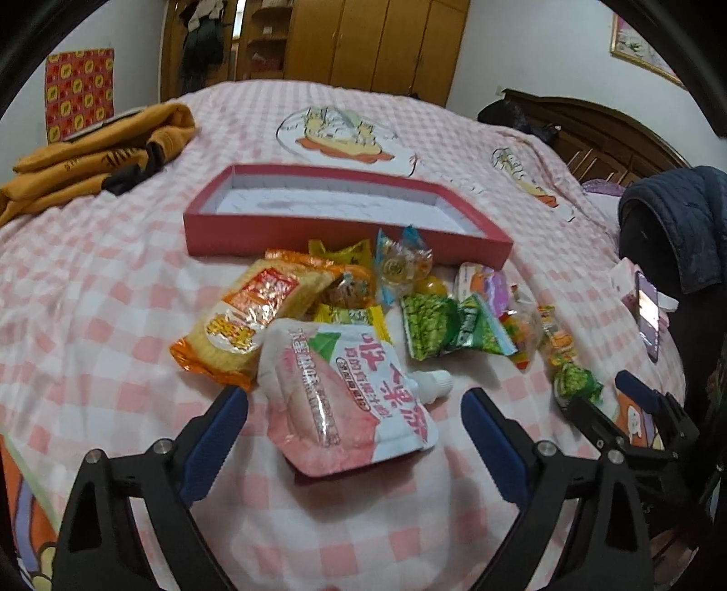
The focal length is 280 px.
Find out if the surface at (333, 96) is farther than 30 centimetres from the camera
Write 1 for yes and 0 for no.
1

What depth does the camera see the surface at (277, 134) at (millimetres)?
450 millimetres from the camera.

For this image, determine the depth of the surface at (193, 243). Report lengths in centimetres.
It's about 17.4 centimetres away.

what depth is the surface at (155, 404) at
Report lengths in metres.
It's roughly 0.108 metres from the lens.

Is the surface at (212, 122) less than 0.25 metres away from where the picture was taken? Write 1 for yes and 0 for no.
0

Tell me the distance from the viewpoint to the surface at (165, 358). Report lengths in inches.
Around 5.1 inches.

